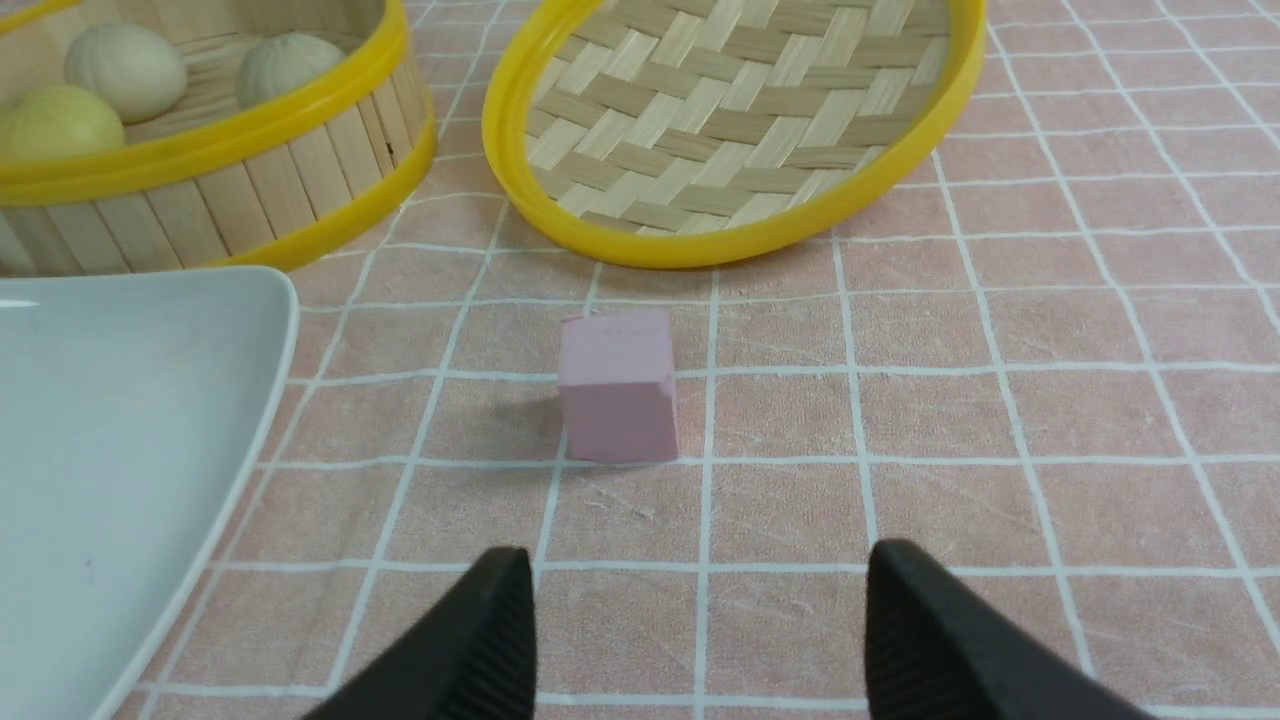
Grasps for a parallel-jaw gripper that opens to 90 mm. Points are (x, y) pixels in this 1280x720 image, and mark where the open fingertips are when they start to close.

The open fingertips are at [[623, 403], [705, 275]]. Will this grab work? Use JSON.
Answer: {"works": false, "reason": "finger_hits_object"}

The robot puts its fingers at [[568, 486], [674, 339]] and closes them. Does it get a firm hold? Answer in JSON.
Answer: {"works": true}

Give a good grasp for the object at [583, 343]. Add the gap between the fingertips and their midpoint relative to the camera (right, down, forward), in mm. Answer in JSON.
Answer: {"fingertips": [[539, 414], [710, 402]], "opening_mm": 56, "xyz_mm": [-12, 10, 295]}

